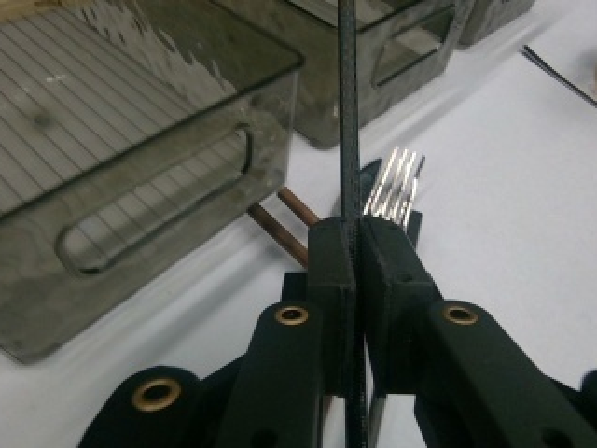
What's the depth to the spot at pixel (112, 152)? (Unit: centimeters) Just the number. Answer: 23.2
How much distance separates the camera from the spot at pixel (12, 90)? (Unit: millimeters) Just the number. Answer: 253
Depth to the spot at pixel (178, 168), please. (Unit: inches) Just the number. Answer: 6.1
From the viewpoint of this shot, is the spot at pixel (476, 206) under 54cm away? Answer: yes
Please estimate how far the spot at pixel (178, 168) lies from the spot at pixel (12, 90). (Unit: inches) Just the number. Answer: 6.8
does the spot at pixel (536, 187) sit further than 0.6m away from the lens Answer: no
